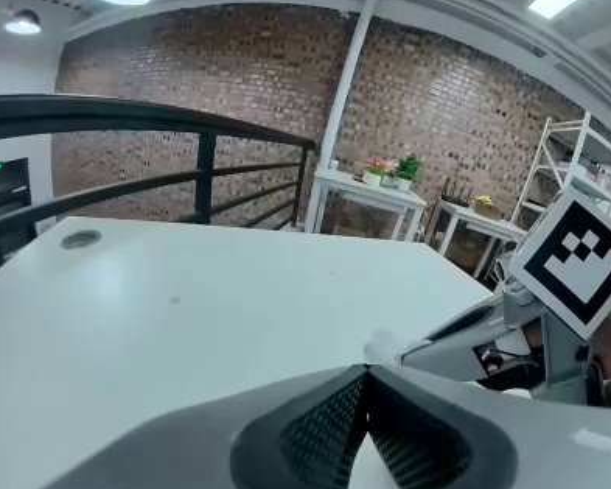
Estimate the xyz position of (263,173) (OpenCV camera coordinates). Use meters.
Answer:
(-0.469, -0.762, 2.574)

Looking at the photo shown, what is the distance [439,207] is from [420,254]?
2011mm

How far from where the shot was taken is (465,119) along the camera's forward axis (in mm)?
1821

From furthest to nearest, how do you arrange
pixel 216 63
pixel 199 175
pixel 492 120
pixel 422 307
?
pixel 216 63
pixel 492 120
pixel 199 175
pixel 422 307

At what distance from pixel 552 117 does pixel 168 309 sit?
3317 millimetres

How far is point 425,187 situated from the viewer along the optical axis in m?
2.157

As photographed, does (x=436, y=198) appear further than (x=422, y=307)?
Yes

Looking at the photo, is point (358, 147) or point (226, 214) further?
point (226, 214)

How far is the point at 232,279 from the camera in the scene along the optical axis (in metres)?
0.305

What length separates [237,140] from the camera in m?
2.530

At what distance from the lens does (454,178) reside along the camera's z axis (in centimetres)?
203.7

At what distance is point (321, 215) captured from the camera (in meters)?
2.208

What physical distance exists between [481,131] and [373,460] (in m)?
2.711

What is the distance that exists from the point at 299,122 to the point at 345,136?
50.0 centimetres

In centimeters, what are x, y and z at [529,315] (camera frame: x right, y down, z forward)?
(13.3, 4.4, 9.7)

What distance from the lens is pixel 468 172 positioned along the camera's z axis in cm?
197.2

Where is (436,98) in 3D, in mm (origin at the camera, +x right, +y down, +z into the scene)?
(1185, -1454, 1848)

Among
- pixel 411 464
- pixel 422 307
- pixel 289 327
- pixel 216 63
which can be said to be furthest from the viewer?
pixel 216 63

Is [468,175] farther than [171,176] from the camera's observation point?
Yes

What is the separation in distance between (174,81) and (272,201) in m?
1.924

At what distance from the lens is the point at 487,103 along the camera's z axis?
5.565 feet

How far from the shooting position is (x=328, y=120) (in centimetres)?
209.4

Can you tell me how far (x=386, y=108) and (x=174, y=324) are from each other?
2440 millimetres
